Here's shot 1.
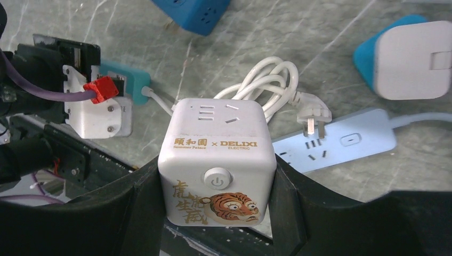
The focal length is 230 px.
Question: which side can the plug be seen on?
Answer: right

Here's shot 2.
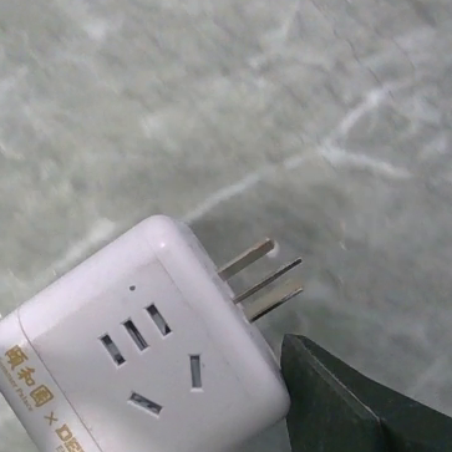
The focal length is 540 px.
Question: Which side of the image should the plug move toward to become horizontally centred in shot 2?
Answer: right

